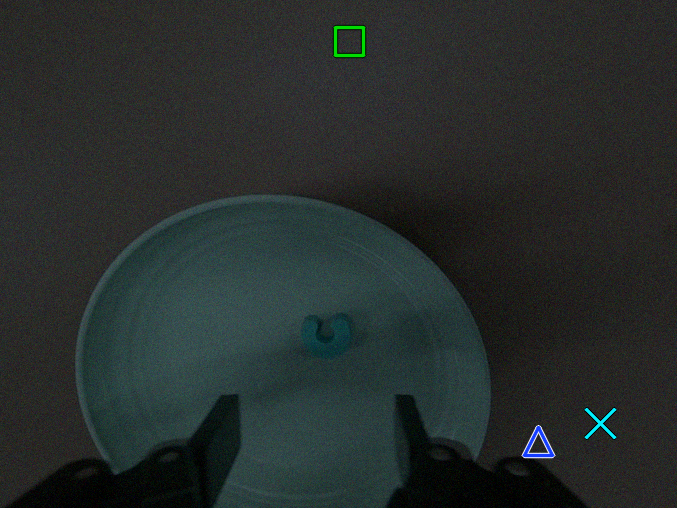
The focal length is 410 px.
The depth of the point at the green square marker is 17.5 centimetres.
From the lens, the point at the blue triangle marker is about 22.2 centimetres away.
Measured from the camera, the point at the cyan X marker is 21.7 centimetres away.
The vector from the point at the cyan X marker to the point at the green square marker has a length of 23.0 centimetres.
